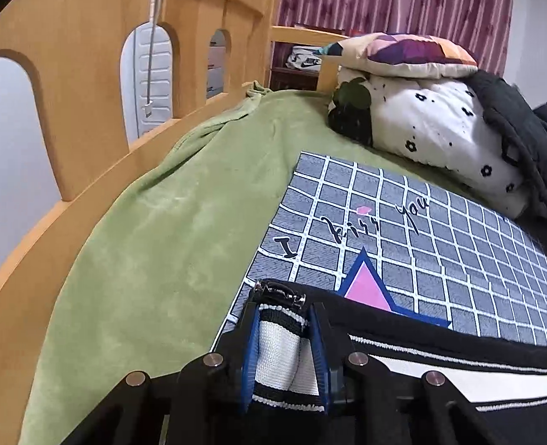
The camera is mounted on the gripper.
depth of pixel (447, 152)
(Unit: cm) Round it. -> 40 cm.
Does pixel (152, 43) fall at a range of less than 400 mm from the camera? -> No.
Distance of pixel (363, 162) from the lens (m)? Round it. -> 0.46 m.
